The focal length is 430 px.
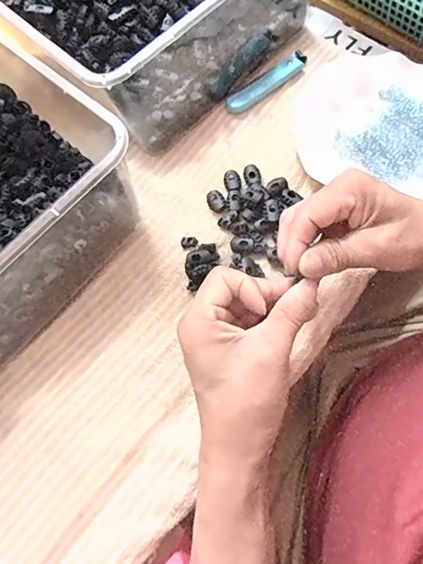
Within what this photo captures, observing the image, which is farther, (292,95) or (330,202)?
(292,95)

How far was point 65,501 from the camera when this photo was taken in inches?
14.75

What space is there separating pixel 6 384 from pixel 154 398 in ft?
0.423

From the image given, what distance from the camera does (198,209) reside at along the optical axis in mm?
417

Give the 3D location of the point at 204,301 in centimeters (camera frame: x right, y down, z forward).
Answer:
(-0.3, 0.9, 28.9)

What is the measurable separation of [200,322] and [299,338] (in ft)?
0.414

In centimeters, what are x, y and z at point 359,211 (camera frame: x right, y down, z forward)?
(10.2, -4.9, 28.1)

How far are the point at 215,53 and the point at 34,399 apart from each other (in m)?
0.361

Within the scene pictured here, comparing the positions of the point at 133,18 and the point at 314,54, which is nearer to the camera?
the point at 133,18

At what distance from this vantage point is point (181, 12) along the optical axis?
16.04 inches

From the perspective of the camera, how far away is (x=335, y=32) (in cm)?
45.3

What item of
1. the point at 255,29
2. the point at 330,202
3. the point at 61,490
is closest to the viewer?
the point at 330,202

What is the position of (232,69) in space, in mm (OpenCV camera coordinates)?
(22, -224, 415)

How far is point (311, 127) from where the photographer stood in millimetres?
418

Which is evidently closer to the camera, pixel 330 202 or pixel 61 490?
pixel 330 202

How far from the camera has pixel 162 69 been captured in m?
0.406

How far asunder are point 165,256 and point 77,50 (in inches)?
9.04

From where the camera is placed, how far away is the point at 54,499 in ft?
1.232

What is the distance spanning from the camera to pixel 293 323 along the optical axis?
0.935 feet

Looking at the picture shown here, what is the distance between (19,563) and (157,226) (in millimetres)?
269

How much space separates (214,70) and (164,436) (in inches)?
13.32

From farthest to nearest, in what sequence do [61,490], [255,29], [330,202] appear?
[255,29], [61,490], [330,202]

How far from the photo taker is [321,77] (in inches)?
17.20
